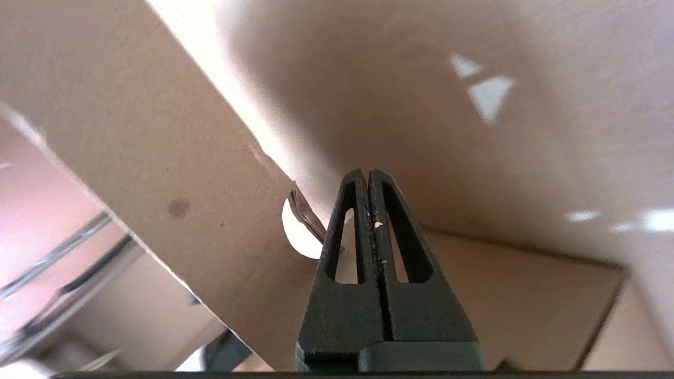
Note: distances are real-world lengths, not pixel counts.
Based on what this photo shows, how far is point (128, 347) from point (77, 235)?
0.468 m

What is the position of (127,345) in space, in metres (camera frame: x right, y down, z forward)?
(-0.801, 0.588, 1.288)

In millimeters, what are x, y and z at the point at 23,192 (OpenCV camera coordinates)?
(-1068, 3, 1146)

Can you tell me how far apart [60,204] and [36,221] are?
3.58 inches

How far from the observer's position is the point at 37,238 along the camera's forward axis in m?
1.167

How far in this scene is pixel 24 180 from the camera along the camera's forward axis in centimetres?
114.6

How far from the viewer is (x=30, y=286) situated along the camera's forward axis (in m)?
1.149

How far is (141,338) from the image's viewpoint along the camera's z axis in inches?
51.43

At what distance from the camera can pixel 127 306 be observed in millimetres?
1278

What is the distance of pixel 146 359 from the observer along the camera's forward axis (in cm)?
131.9

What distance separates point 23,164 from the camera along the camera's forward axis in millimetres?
1142

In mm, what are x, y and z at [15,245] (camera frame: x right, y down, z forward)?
(-1092, 180, 1145)

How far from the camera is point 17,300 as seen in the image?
113.8cm

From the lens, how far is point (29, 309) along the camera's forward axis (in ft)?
3.792
